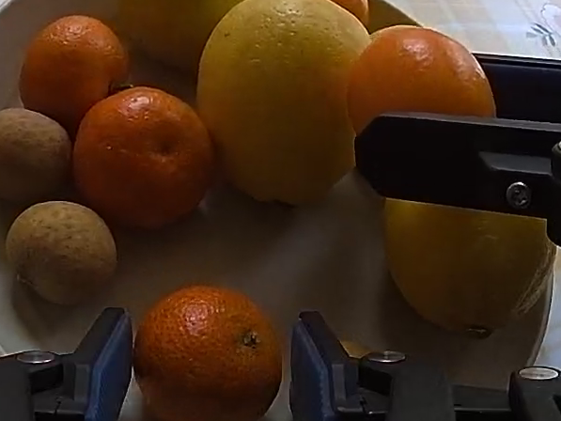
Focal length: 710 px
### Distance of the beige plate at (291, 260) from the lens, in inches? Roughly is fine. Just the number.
8

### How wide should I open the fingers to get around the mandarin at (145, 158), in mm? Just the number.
39

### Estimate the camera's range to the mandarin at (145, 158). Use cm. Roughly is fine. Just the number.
18

